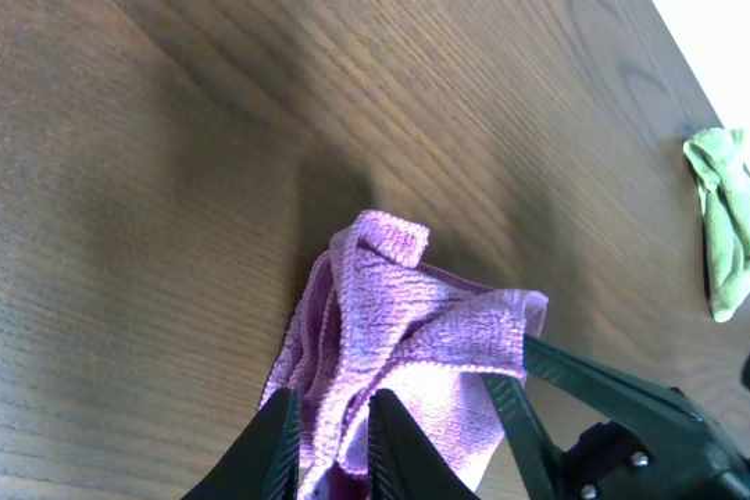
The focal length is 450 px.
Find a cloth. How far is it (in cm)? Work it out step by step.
Position in the image: (738, 254)
Edges: (715, 127), (744, 299)
Size in the image = √((744 - 715)² + (299 - 127)²) = 174 px
Real size ≈ 20.1 cm
Distance = focal length · real size / size in the image = 450 · 20.1 / 174 = 52.0 cm
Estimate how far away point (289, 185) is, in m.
0.21
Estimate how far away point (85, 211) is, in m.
0.17
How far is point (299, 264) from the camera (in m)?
0.22
